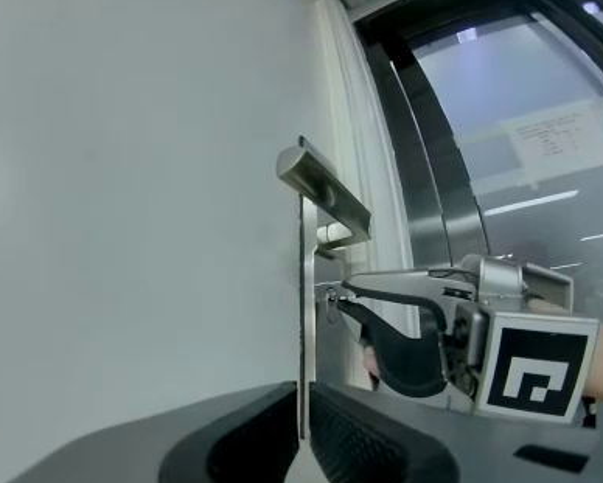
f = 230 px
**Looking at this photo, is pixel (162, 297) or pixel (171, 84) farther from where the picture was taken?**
Pixel (171, 84).

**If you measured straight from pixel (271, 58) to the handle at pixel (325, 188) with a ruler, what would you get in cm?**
26.7 cm.

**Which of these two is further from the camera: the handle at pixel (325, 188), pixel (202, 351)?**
The handle at pixel (325, 188).

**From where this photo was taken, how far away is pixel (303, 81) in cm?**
35.7 cm.

